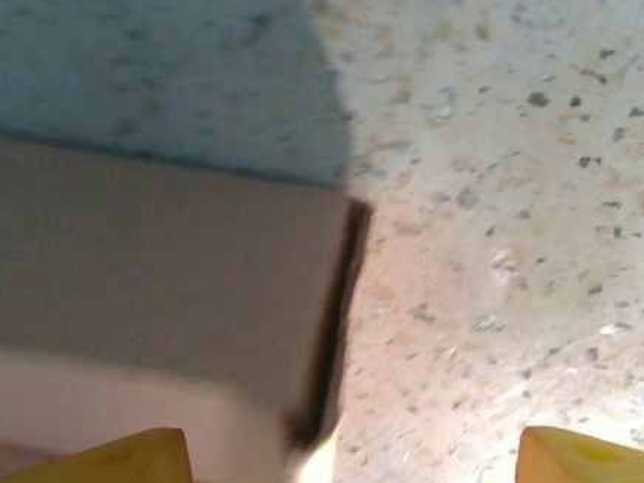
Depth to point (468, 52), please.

0.072 m

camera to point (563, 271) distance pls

0.090 m

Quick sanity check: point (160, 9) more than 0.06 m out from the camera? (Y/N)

Y

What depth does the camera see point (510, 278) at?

0.093 m

